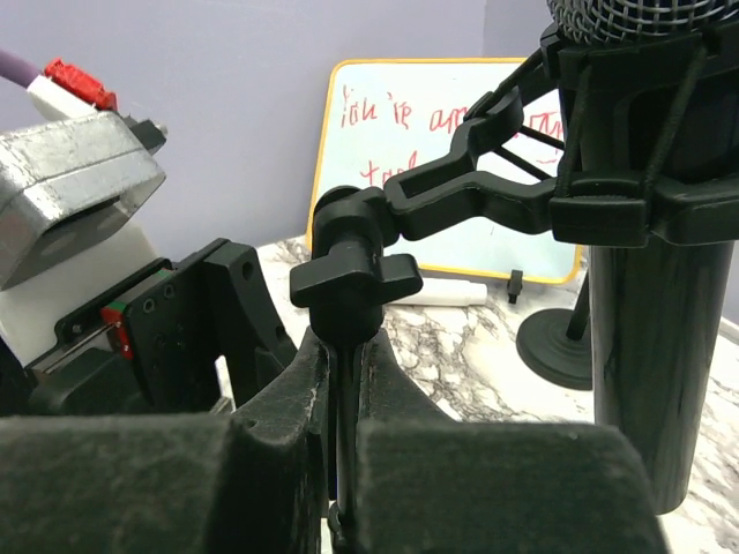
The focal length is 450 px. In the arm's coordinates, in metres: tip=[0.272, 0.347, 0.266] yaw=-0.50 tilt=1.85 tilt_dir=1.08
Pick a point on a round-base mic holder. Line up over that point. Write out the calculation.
Round-base mic holder: pixel (552, 339)
Going straight down, the gripper lands at: (355, 339)
Offset right in the picture: about 0.199 m
Offset up in the picture: about 0.251 m
Picture right, in the arm's axes = (cos(yaw), sin(yaw)) = (cos(-0.50), sin(-0.50)) = (0.878, -0.479)
Picture up, in the arm's axes = (-sin(yaw), cos(yaw)) = (0.479, 0.878)
Move = offset right * picture right + offset up * picture up = 0.199 * (0.878, -0.479) + 0.251 * (0.479, 0.878) = (0.295, 0.125) m
Target = tip + move = (0.272, 0.347) + (0.295, 0.125) = (0.567, 0.472) m
Length of the move = sqrt(0.295^2 + 0.125^2) = 0.320 m
Lined up to begin with (within 0.02 m)? 0.320 >= 0.02, so no
